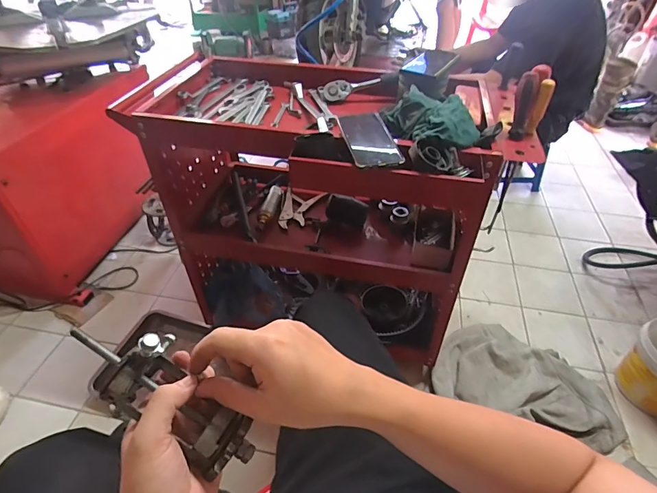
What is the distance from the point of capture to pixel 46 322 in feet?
3.890

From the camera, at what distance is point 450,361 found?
3.480 ft

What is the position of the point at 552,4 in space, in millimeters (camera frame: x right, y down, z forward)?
(650, -701, 1131)

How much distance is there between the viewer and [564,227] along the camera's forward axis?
1.539 m

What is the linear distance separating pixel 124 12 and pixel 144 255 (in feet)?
2.638

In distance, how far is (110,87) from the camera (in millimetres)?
1290

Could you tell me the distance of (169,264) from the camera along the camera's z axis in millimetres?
1371

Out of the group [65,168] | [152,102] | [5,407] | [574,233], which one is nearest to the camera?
[152,102]

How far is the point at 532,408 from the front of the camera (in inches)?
37.70

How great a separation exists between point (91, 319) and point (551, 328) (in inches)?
55.05

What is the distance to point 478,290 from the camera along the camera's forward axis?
50.74 inches

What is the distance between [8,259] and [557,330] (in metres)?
1.664

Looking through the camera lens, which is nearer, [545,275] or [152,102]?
[152,102]

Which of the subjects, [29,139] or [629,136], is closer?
[29,139]

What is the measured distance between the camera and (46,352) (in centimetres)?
113.0

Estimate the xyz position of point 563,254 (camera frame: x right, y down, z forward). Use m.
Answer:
(0.836, 0.028, 1.391)

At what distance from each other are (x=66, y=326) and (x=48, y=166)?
19.86 inches

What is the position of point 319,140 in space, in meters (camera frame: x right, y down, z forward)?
(-0.014, -0.170, 0.626)

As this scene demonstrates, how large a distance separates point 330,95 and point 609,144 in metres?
1.572

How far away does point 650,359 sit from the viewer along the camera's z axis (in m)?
0.910

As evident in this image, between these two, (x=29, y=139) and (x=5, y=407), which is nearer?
(x=5, y=407)

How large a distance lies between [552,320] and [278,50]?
93.39 inches

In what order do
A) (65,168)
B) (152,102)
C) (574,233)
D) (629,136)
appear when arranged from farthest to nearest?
(629,136) > (574,233) > (65,168) > (152,102)
